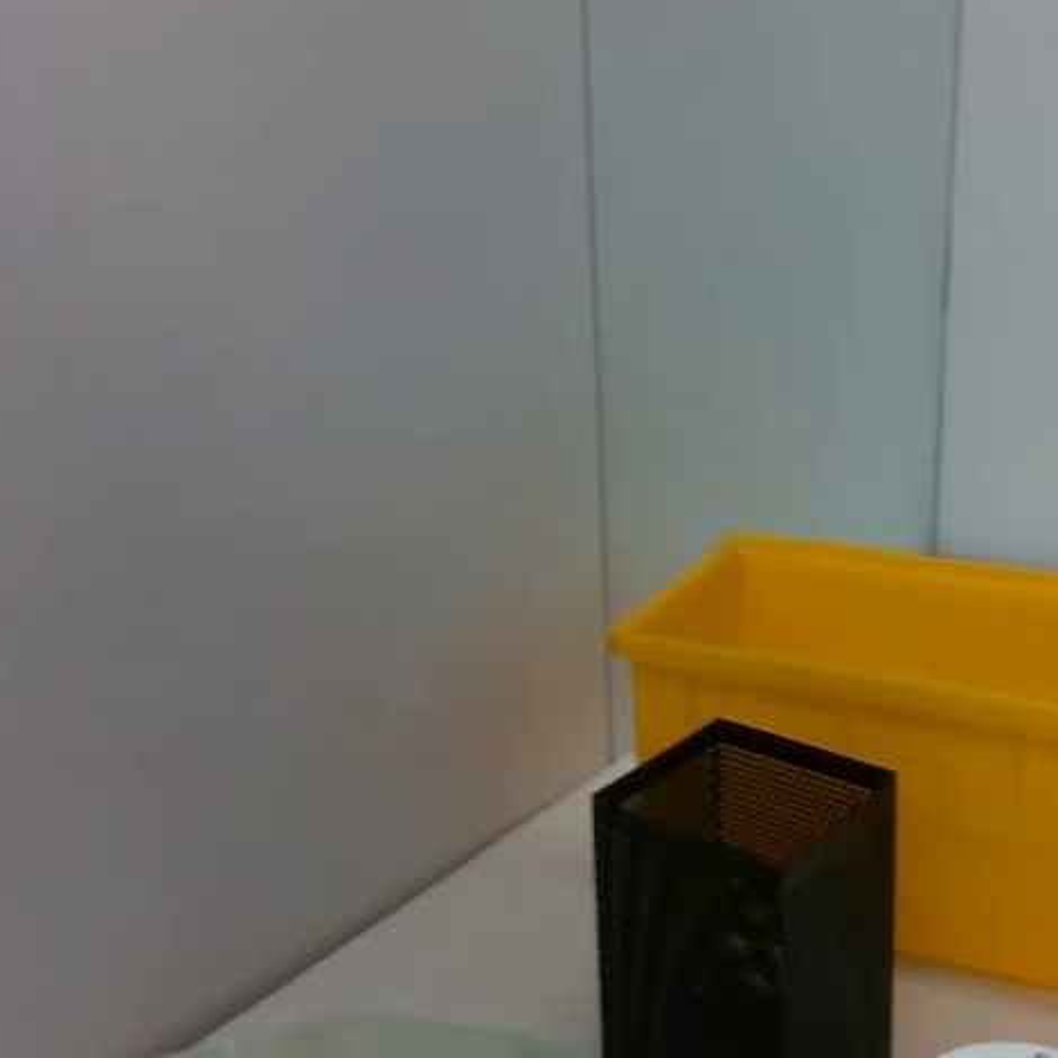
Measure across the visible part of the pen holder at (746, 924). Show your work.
True size ≈ 9.7 cm
Edge pixels: (595, 889), (894, 889)
Apparent size = 894 - 595 = 299 px
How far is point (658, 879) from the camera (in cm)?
41.7
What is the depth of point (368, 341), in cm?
50.7
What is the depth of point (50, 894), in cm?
43.3
